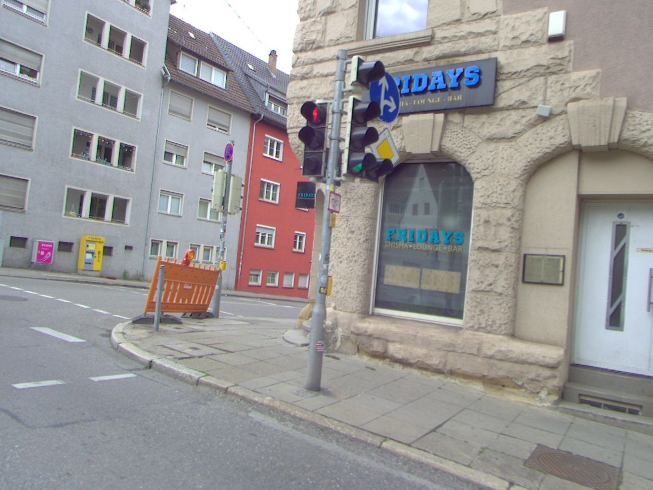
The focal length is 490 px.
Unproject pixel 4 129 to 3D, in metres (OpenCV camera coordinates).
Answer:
(-13.59, -4.70, 21.32)

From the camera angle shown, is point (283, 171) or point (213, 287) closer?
point (213, 287)

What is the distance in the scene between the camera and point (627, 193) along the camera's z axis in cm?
565

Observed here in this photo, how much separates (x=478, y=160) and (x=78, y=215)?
2385 centimetres

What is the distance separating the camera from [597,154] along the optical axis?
586 cm

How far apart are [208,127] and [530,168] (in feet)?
86.6

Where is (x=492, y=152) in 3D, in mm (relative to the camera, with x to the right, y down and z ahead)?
(2170, -1156, 6348)

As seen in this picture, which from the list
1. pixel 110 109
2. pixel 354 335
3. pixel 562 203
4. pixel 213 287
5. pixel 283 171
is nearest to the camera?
pixel 562 203

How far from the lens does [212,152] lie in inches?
1185

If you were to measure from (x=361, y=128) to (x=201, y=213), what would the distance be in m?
26.1

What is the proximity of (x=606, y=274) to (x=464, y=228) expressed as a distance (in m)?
1.84

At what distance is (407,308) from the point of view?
713 centimetres

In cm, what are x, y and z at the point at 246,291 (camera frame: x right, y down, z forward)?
(-522, 294, 3254)

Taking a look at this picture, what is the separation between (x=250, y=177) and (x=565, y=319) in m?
28.2

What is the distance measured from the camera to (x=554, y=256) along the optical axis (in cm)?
591

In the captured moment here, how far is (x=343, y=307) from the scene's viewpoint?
735 cm

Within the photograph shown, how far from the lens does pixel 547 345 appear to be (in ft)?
19.2

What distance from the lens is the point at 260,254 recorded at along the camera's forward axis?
33.4 meters

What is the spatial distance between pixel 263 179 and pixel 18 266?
15536 mm

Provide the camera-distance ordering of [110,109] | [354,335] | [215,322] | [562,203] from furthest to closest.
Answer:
1. [110,109]
2. [215,322]
3. [354,335]
4. [562,203]

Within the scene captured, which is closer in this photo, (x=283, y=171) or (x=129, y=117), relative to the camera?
(x=129, y=117)

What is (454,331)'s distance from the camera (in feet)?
21.2

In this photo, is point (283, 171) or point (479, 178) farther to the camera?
point (283, 171)
